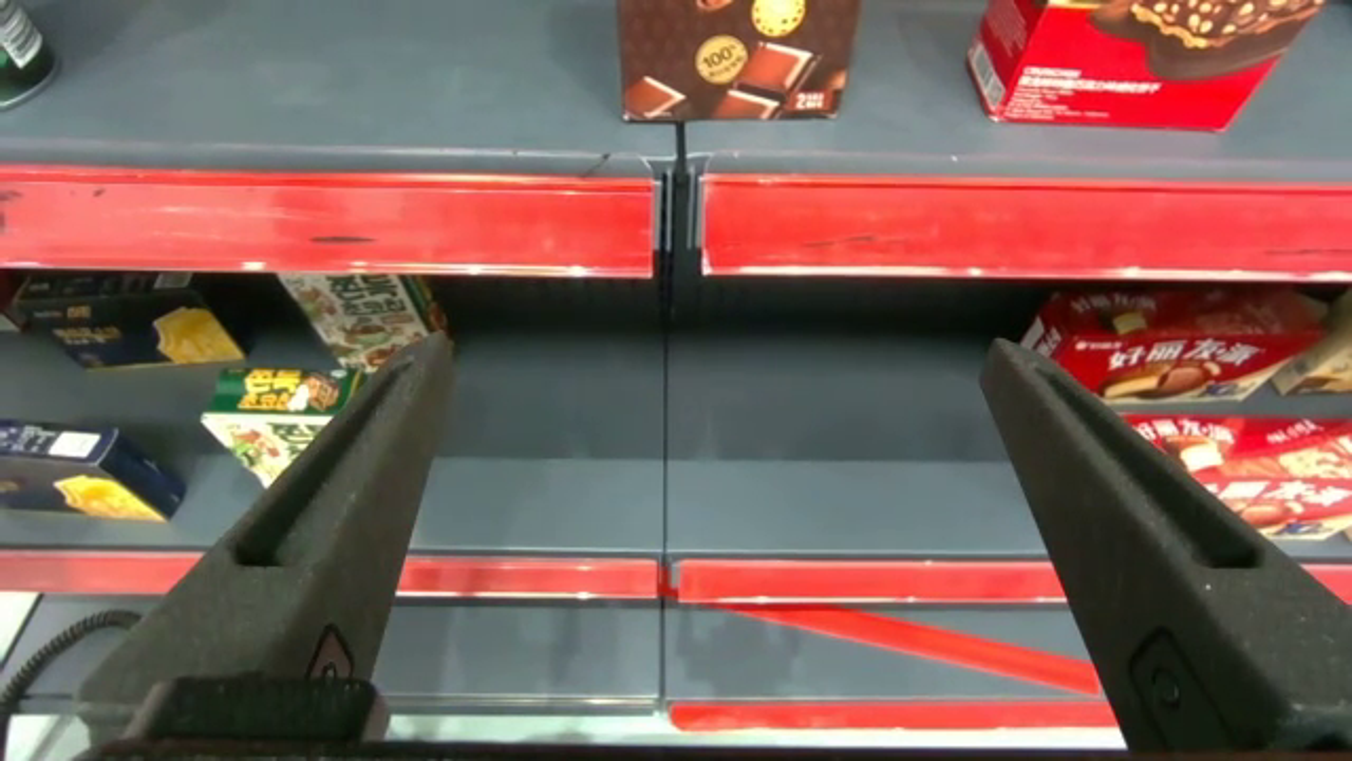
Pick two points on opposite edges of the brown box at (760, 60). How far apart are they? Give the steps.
Real span ≈ 9.1 cm
Edges: (622, 60), (848, 60)
Span in pixels = 848 - 622 = 226 px
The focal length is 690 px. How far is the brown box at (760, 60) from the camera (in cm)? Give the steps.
Distance = focal length × real span / span in pixels = 690 × 9.1 / 226 = 27.8 cm
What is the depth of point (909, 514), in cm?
64.9
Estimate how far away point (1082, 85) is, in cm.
28.1
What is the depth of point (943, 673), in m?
0.916
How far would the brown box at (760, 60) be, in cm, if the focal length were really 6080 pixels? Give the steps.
Distance = focal length × real span / span in pixels = 6080 × 9.1 / 226 = 244.8 cm
